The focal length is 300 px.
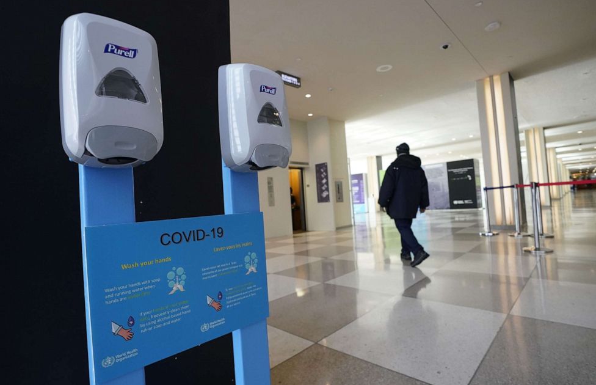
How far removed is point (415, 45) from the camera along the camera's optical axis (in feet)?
17.9

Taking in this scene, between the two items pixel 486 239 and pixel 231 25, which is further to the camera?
pixel 486 239

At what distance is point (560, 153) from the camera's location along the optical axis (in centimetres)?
2580

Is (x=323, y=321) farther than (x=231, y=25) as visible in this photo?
No

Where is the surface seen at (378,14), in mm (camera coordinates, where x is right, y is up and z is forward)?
(1195, 2626, 4444)

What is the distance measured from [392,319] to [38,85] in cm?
248

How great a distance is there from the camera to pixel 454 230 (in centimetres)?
773

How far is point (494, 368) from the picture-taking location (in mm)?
1618

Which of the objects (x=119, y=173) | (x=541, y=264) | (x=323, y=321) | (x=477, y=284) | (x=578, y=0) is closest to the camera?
(x=119, y=173)

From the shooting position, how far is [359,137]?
13.9 metres

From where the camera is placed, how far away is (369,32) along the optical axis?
193 inches

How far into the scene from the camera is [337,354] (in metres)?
1.89

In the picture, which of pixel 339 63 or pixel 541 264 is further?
pixel 339 63

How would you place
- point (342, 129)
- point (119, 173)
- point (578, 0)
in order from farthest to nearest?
point (342, 129) → point (578, 0) → point (119, 173)

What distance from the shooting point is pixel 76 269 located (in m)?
1.01

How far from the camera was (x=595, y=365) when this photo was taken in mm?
1579

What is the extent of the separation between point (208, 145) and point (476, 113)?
39.8 ft

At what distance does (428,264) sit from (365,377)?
2884 millimetres

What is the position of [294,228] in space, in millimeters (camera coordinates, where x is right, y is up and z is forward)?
(-139, -1276, 10768)

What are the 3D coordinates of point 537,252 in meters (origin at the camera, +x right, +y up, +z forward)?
(3.47, -0.87, 4.36)

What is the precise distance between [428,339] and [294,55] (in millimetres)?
5094

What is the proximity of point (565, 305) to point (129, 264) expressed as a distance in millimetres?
3107

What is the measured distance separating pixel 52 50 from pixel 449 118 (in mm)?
12647
